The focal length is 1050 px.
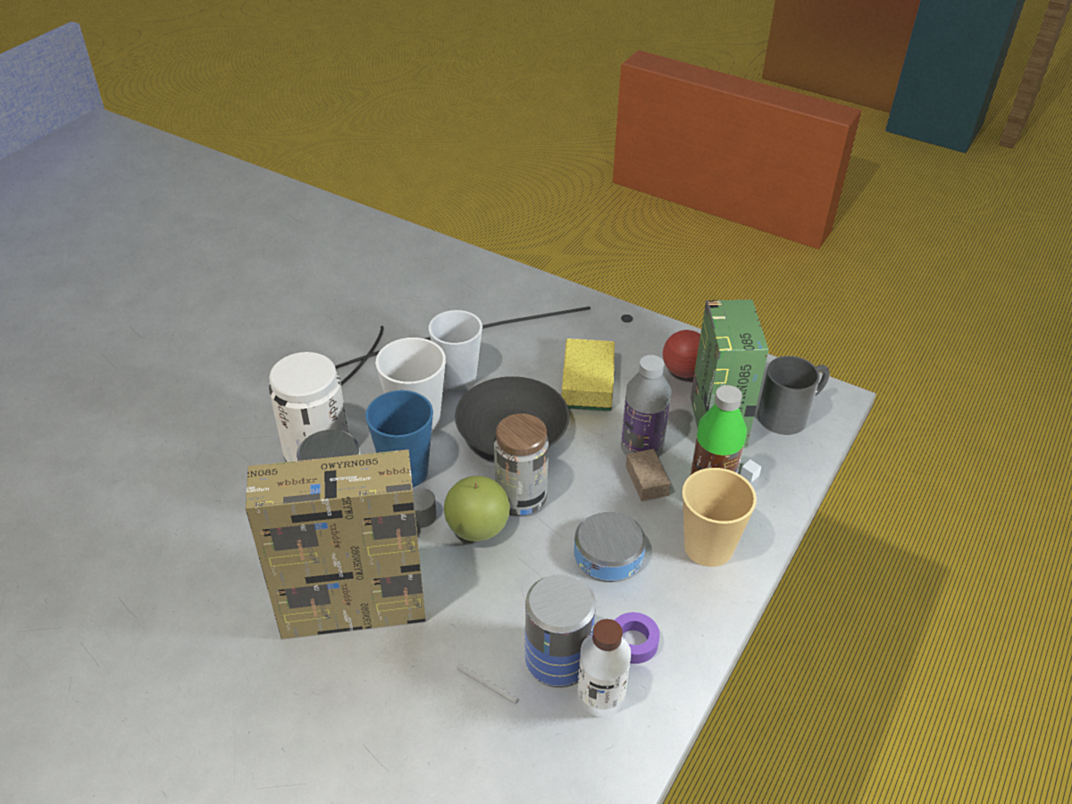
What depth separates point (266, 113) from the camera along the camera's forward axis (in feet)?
12.37

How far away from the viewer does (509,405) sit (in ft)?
4.77

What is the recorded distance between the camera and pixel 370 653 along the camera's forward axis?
1.17 m

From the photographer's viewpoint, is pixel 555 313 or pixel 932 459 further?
pixel 932 459

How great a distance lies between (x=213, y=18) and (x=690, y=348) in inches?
142.04

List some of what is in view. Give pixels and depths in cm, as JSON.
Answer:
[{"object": "cup", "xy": [414, 367], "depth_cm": 141.4}, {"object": "jar", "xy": [305, 399], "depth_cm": 127.2}]

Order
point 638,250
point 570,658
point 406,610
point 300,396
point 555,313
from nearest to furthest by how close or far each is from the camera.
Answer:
point 570,658
point 406,610
point 300,396
point 555,313
point 638,250

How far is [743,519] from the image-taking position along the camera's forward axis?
1.19 m

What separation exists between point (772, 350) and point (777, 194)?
0.58 m

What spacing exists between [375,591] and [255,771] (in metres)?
0.22

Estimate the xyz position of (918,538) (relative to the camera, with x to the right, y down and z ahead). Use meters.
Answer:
(0.875, 0.311, 2.393)

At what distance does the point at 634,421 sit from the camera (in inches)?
52.88

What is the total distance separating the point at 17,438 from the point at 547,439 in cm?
72.2

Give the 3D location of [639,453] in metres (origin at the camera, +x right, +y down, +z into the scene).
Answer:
(0.134, 0.067, 1.364)

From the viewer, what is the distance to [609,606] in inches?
48.05

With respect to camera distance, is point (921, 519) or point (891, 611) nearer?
point (891, 611)

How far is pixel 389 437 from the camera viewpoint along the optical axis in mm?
1266

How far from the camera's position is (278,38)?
4.21 metres
